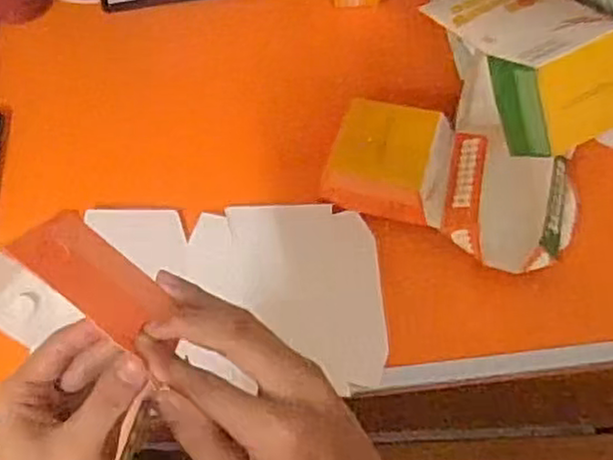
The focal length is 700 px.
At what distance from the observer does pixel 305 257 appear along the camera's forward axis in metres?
0.683

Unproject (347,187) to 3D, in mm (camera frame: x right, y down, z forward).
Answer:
(37, -43, 703)

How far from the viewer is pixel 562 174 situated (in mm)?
692

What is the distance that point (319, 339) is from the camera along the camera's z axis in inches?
26.61

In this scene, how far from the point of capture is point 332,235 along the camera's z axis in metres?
0.681

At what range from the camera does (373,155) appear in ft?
2.260

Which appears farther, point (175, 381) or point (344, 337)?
point (344, 337)

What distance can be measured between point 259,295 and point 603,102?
349 mm

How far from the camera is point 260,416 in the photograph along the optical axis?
33.1 centimetres

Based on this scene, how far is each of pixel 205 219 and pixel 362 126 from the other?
17.9 centimetres

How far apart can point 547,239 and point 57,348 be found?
1.543 ft

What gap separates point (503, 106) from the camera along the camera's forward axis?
662 millimetres

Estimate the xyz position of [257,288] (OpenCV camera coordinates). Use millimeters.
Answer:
(-50, 55, 684)

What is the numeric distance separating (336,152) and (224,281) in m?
0.168

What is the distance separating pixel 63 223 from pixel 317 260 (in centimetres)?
35.8

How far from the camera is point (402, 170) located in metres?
0.680

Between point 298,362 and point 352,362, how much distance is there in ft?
1.043

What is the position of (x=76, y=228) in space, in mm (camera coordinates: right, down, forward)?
(-121, -1, 356)

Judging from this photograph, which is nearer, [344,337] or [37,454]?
[37,454]

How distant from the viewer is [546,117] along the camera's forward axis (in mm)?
635
